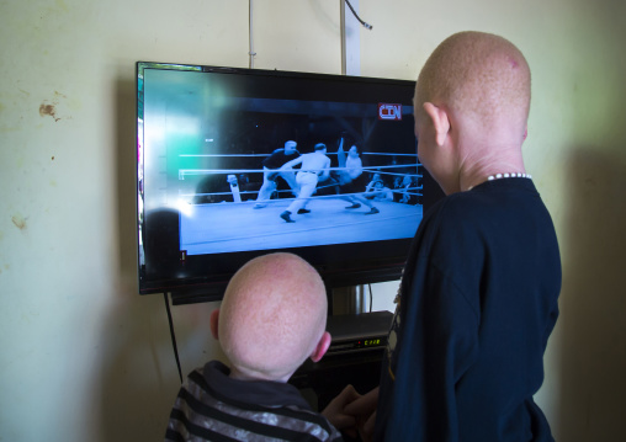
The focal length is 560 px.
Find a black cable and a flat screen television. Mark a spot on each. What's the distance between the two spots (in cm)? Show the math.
Black cable: pixel (173, 335), depth ≈ 110.5 cm
Flat screen television: pixel (231, 175), depth ≈ 104.2 cm
Gap in the image plane ≈ 33.5 cm
Depth gap = 110.5 − 104.2 = 6.3 cm
Distance = √(gap in the image plane² + depth gap²) = √(33.5² + 6.3²) = 34.1 cm
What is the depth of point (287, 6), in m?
1.19
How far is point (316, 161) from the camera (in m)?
1.11
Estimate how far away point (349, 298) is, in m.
1.28
